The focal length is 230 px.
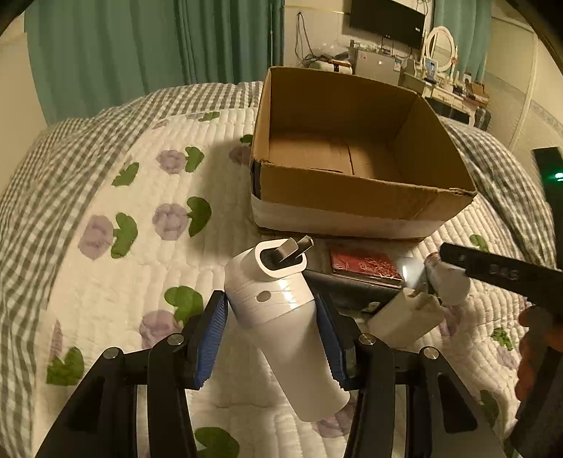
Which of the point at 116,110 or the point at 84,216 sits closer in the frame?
the point at 84,216

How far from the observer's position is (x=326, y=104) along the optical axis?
28.4 cm

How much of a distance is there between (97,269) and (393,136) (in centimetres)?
43.0

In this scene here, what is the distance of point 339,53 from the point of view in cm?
132.0

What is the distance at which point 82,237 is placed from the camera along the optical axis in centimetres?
14.6

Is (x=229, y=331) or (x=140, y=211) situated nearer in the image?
(x=229, y=331)

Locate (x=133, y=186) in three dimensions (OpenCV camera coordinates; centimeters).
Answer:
(-17.1, -5.2, 21.8)

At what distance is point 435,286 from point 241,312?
0.616ft

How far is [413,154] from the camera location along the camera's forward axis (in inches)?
11.01

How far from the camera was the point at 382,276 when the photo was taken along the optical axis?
17.8cm

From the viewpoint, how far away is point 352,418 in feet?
0.40

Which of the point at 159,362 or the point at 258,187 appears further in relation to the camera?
the point at 258,187

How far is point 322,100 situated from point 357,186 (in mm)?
190

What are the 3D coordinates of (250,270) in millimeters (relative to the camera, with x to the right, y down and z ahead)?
(-15, 20, 104)

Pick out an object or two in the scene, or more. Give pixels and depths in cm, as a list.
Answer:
- open cardboard box [356, 194]: 16.9 cm
- white bottle [279, 318]: 9.5 cm
- quilt [132, 263]: 17.2 cm
- white rectangular block [404, 318]: 14.2 cm

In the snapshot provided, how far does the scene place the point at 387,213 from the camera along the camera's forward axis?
0.19 m

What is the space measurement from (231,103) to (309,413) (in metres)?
0.47

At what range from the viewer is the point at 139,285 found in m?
0.17
